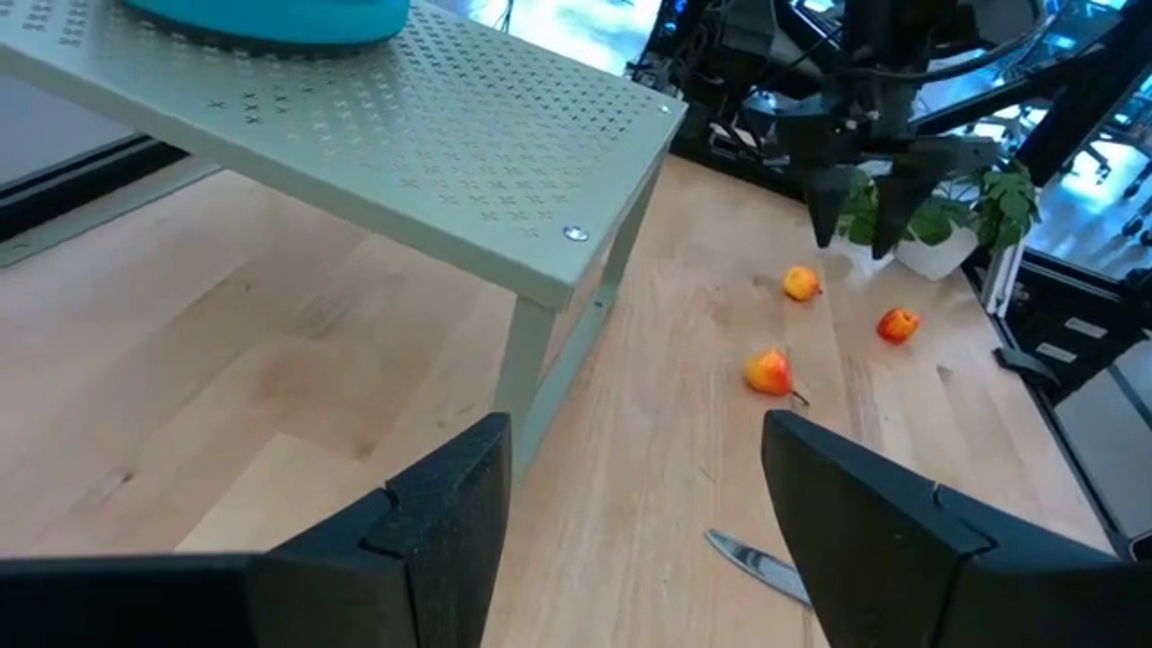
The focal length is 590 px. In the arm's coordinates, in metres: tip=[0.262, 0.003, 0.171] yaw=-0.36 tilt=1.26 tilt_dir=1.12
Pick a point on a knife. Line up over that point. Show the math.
Knife: pixel (769, 569)
Going straight down, the gripper lands: below the picture
Offset right in the picture ≈ 0.141 m
Offset up in the picture ≈ 0.085 m
Picture right, in the arm's axes = (cos(yaw), sin(yaw)) = (cos(-0.36), sin(-0.36)) = (0.936, -0.352)
Picture up, in the arm's axes = (-sin(yaw), cos(yaw)) = (0.352, 0.936)
Move = offset right × picture right + offset up × picture up = 0.141 × (0.936, -0.352) + 0.085 × (0.352, 0.936) = (0.162, 0.030) m
Goal = tip + move = (0.262, 0.003) + (0.162, 0.030) = (0.424, 0.033) m
Length of the move = √(0.162² + 0.030²) = 0.165 m
Lined up before the move (within 0.02 m)? 0.165 ≥ 0.02, so no
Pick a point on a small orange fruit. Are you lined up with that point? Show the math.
Small orange fruit: pixel (765, 368)
Going straight down, the gripper lands: below the picture
Offset right in the picture ≈ 0.165 m
Offset up in the picture ≈ 0.224 m
Picture right, in the arm's axes = (cos(yaw), sin(yaw)) = (cos(-0.36), sin(-0.36)) = (0.936, -0.352)
Picture up, in the arm's axes = (-sin(yaw), cos(yaw)) = (0.352, 0.936)
Move = offset right × picture right + offset up × picture up = 0.165 × (0.936, -0.352) + 0.224 × (0.352, 0.936) = (0.233, 0.152) m
Goal = tip + move = (0.262, 0.003) + (0.233, 0.152) = (0.495, 0.155) m
Length of the move = √(0.233² + 0.152²) = 0.278 m
Lined up (within 0.02 m)? 0.278 ≥ 0.02, so no
